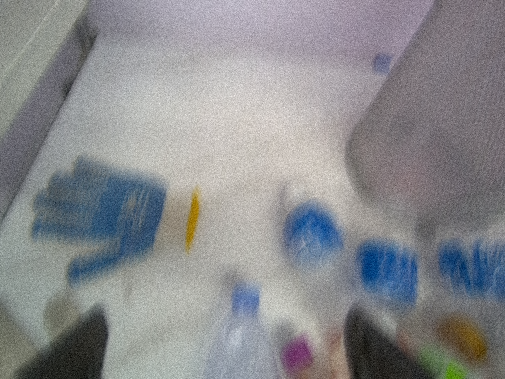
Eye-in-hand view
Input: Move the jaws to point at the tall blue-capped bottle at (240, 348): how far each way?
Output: right 13mm and down 142mm
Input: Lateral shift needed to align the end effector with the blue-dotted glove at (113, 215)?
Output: left 152mm
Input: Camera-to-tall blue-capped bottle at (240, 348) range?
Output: 226mm
